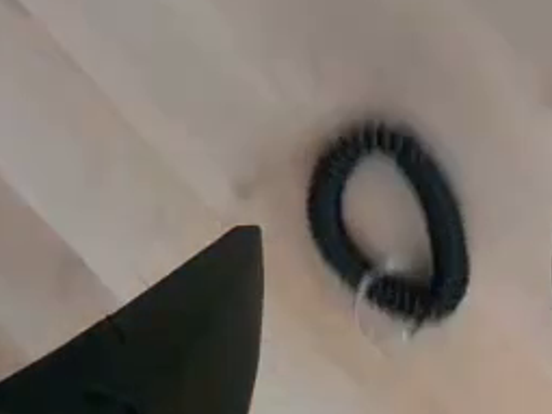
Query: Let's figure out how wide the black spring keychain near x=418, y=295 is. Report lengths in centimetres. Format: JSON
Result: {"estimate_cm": 4.1}
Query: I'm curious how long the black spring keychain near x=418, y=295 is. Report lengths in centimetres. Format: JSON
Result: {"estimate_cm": 5.8}
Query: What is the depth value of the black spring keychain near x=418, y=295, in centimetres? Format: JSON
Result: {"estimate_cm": 19.6}
